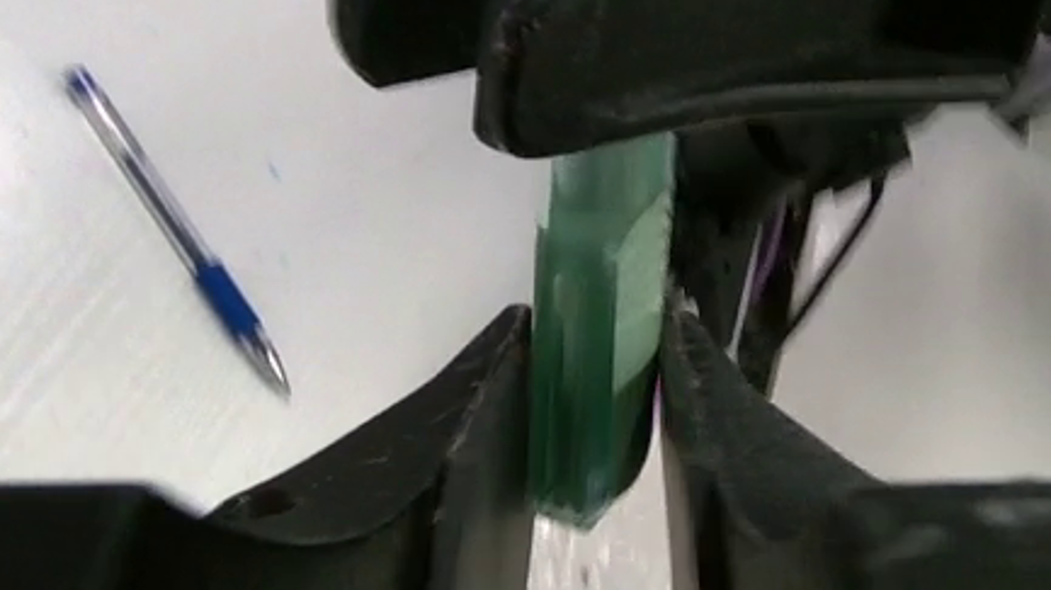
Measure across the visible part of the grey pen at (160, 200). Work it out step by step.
Physical size ≈ 13.8 cm
Edges: (72, 69), (288, 392)
Apparent size = sqrt((288 - 72)^2 + (392 - 69)^2) = 389 px
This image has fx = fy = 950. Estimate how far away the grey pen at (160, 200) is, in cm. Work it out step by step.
Distance = focal length * physical size / apparent size = 950 * 13.8 / 389 = 33.7 cm
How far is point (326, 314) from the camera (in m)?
0.36
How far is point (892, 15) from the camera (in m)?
0.12
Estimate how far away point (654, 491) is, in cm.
41.3
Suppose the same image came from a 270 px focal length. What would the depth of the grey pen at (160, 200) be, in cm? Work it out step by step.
Distance = focal length * physical size / apparent size = 270 * 13.8 / 389 = 9.6 cm
